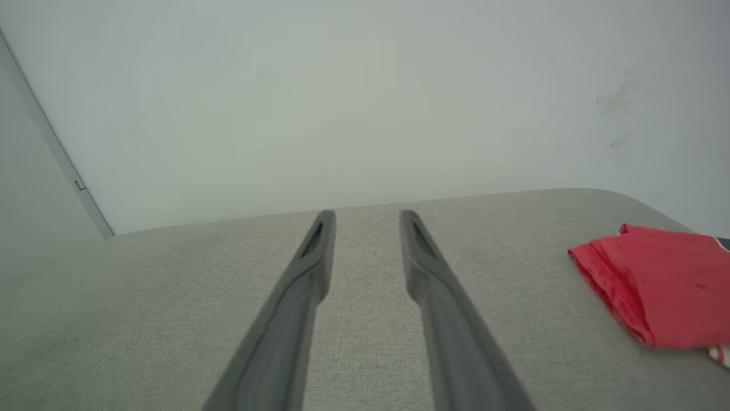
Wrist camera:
[request] distance from camera to the spot at (x=201, y=327)?
[reply] ~29.5 cm
[request] depth of the spot at (x=399, y=301)
[reply] ~28.5 cm
[request] please estimate depth for the spot at (x=177, y=35)
[reply] ~61.6 cm
[request] What's the spatial distance between the spot at (x=604, y=21) and the spot at (x=666, y=286)?
[reply] ~53.2 cm
[request] Camera distance of the spot at (x=666, y=286)?
[reply] ~22.5 cm
[request] What distance is there between the spot at (x=201, y=327) and the spot at (x=166, y=303)?
[reply] ~8.7 cm
[request] the spot at (x=65, y=192) or the spot at (x=604, y=21) nearer to camera
[reply] the spot at (x=604, y=21)
[request] How far off is the spot at (x=166, y=303) from whoever took this picture?
[reply] ~34.2 cm
